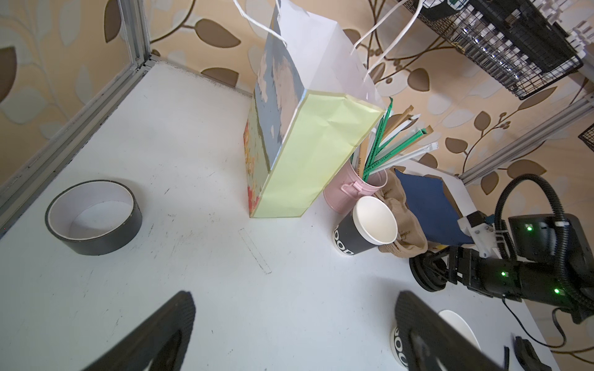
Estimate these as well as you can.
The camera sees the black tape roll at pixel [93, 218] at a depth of 304 millimetres.
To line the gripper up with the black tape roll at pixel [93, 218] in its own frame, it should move 295 millimetres to the left and 89 millimetres down.
